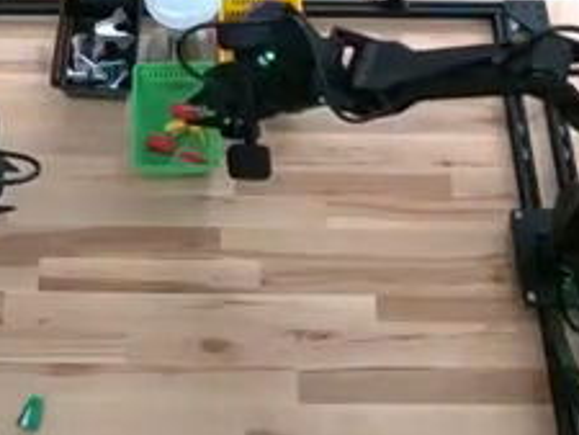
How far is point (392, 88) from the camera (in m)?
0.813
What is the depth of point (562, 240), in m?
0.923
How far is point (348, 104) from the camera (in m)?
0.841
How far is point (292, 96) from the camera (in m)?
0.899
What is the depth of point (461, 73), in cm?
76.2
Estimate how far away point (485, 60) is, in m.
0.753
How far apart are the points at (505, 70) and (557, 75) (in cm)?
4.4
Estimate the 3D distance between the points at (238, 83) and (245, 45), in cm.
8.5
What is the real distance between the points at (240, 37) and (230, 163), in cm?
15.1
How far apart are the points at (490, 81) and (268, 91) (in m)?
0.247
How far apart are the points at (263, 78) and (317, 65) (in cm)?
8.5
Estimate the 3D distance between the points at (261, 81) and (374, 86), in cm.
14.5
